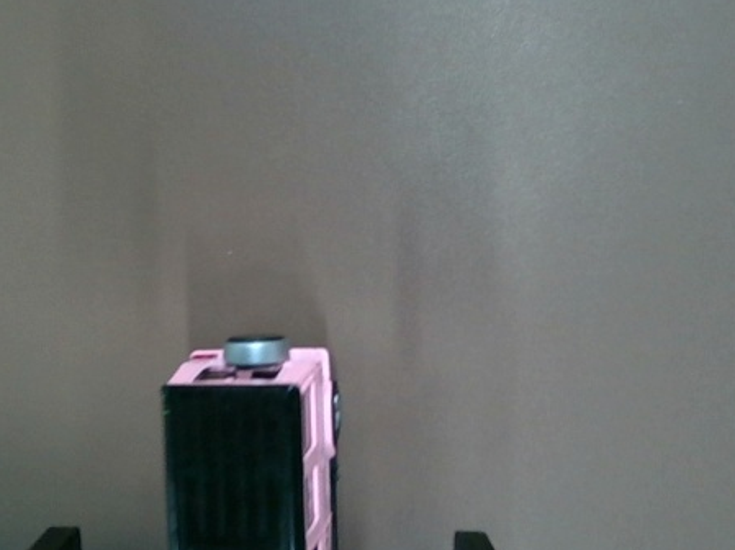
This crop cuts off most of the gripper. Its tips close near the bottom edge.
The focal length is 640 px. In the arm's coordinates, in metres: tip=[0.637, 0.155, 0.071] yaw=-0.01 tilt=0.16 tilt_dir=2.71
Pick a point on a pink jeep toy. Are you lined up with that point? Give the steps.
Pink jeep toy: pixel (251, 408)
Spot straight below the gripper: (277, 536)
Error right in the image: about -0.006 m
Error up in the image: about 0.035 m
Image right, in the arm's axes = (cos(yaw), sin(yaw)) = (cos(-0.01), sin(-0.01)) = (1.000, -0.010)
Image up, in the arm's axes = (-sin(yaw), cos(yaw)) = (0.010, 1.000)
Move = error right * image right + error up * image up = -0.006 * (1.000, -0.010) + 0.035 * (0.010, 1.000) = (-0.006, 0.035) m
Target = tip + move = (0.637, 0.155) + (-0.006, 0.035) = (0.631, 0.190) m
Distance to move = sqrt((-0.006)^2 + 0.035^2) = 0.036 m
Lined up (within 0.02 m)? 0.036 >= 0.02, so no
